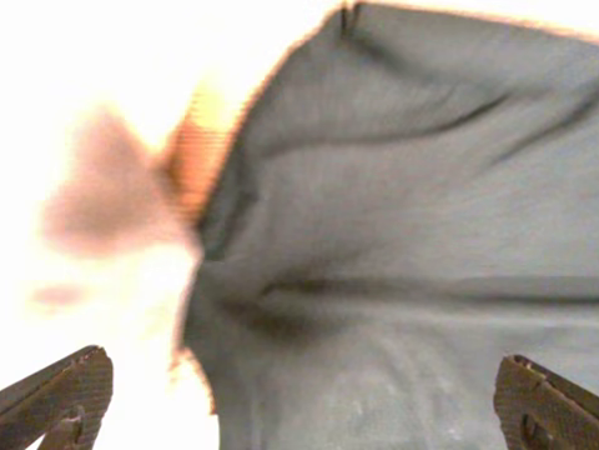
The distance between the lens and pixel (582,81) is 20 cm.
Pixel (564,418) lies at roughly 7 cm from the camera.
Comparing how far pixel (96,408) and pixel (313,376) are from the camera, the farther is pixel (313,376).
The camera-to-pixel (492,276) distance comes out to 22 cm.
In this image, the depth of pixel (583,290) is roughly 22 cm.
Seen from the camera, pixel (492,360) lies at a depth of 22 cm.
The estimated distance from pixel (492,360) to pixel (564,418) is 17 cm.
